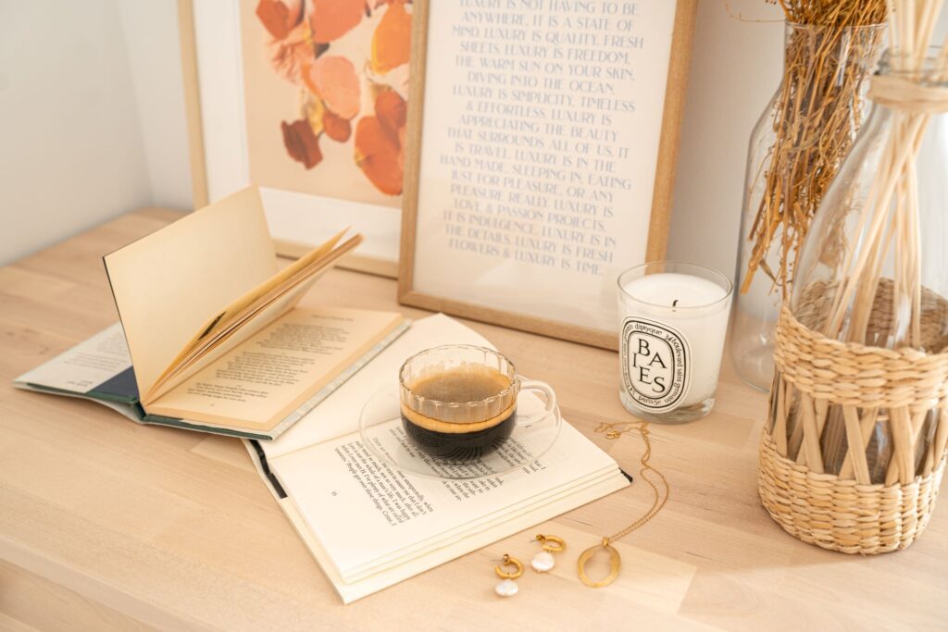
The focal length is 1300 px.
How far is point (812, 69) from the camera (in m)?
0.832
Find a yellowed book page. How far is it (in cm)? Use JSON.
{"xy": [277, 366], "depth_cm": 95.0}
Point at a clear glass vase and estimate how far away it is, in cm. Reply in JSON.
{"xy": [793, 173], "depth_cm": 86.4}
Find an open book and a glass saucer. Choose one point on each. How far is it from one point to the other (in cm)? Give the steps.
Open book: at (218, 329), depth ≈ 89.8 cm
Glass saucer: at (450, 468), depth ≈ 84.4 cm
Gap across the image ≈ 18.5 cm
Depth gap = 89.8 − 84.4 = 5.4 cm
Distance = √(gap across the image² + depth gap²) = √(18.5² + 5.4²) = 19.3 cm
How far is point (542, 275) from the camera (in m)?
1.029
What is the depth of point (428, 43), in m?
1.024
